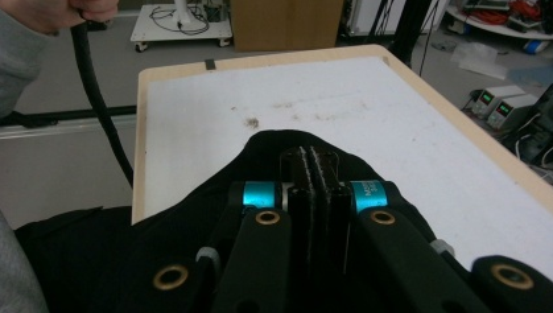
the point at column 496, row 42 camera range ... 7.9 feet.
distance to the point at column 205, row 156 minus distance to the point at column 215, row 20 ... -5.6 feet.
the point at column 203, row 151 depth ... 1.4 feet.
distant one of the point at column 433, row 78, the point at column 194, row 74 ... The point at column 433, row 78.
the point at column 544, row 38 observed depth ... 7.3 feet.
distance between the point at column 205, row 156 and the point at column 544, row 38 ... 9.8 feet.
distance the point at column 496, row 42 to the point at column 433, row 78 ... 3.4 feet.
